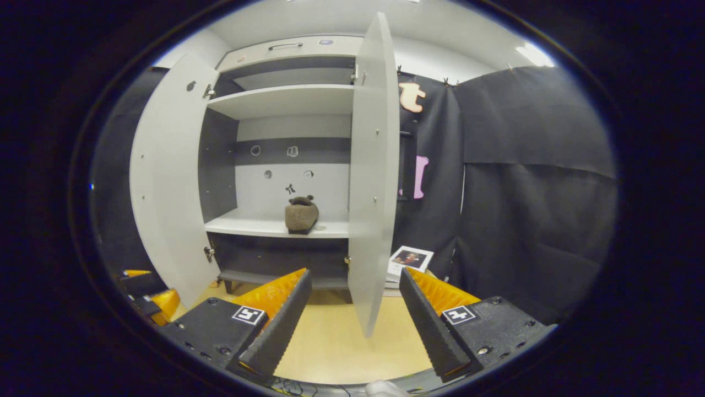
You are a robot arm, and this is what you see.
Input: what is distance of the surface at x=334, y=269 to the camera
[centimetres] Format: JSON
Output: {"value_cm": 57.6}
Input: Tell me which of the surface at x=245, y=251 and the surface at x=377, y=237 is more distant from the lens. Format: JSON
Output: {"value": "surface at x=245, y=251"}
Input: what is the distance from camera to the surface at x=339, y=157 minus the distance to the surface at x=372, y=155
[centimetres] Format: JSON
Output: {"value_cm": 46.4}
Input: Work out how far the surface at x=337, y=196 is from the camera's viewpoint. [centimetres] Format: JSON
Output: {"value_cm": 74.0}
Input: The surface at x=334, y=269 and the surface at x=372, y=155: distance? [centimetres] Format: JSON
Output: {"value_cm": 48.7}
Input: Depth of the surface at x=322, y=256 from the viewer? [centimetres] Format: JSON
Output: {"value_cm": 66.8}
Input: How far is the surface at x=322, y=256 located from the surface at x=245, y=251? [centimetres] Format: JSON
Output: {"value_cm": 34.1}
